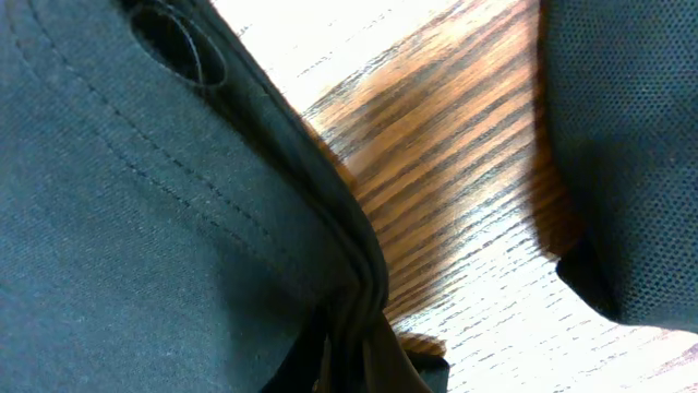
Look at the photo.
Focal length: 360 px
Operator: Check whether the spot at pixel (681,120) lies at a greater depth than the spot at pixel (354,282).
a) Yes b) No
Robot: b) No
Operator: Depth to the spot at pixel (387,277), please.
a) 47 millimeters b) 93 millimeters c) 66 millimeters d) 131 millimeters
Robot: b) 93 millimeters
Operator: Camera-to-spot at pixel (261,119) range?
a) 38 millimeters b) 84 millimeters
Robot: b) 84 millimeters
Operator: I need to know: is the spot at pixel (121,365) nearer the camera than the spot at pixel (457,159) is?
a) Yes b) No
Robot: b) No
